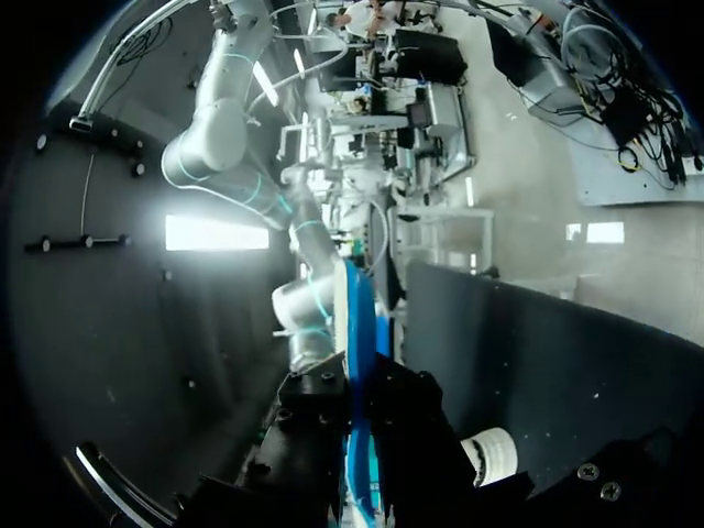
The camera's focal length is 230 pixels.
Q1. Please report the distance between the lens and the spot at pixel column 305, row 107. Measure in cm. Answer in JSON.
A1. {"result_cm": 516.5}

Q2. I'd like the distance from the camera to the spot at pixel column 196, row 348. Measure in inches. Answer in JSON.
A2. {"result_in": 95.1}

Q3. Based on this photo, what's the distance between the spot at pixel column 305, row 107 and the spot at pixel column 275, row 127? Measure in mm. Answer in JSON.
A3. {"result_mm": 1562}

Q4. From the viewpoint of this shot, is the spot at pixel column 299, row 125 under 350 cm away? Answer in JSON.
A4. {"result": true}

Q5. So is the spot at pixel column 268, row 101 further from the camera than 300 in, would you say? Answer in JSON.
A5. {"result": false}

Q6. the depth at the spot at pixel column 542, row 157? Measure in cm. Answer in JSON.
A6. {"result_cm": 74.3}

